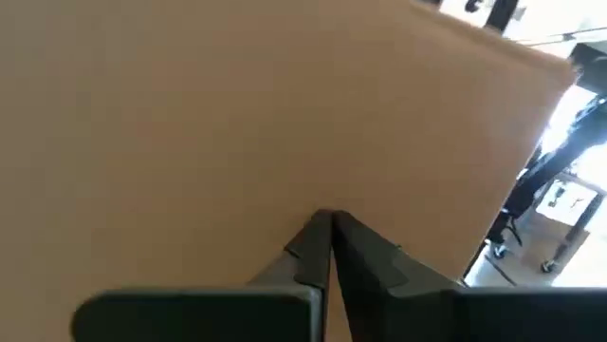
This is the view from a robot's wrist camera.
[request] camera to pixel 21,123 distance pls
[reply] Depth: 4.7 in.
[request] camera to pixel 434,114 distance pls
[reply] Depth: 4.5 in.
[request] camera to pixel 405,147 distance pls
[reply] Depth: 4.6 in.
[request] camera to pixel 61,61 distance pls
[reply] Depth: 4.4 in.
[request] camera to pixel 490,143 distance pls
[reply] Depth: 4.5 in.
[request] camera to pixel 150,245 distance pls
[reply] Depth: 5.2 in.
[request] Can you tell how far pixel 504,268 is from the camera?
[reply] The depth is 96.6 in.
